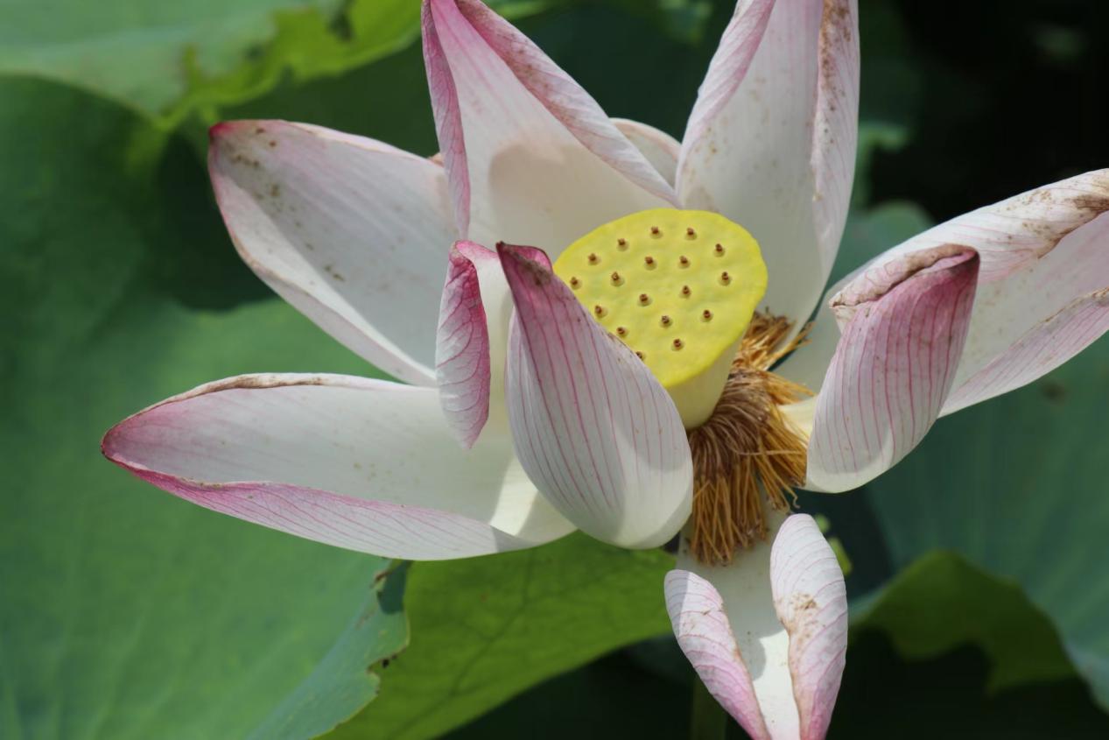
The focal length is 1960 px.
Q: What depth does the camera see the pink-tipped petal near (339, 465) at?
A: Approximately 13.5 inches.
Q: how far apart the pink-tipped petal near (339, 465) and the yellow seed pod near (672, 295)
A: They're about 2.6 inches apart.
Q: Say the depth of the yellow seed pod.
A: Somewhere near 13.8 inches.
Q: Calculate the distance from the point at (487, 58) to the point at (675, 374).
A: About 2.7 inches.
Q: What's the depth of the point at (772, 147) in this frame?
A: Depth: 14.6 inches.
Q: distance from camera to the point at (487, 58)?
A: About 14.0 inches from the camera.
Q: From where this photo was taken, how far away is the point at (1092, 274)?
A: Estimated at 13.1 inches.
Q: Distance of the point at (675, 374) from the lens?
A: Its depth is about 13.2 inches.
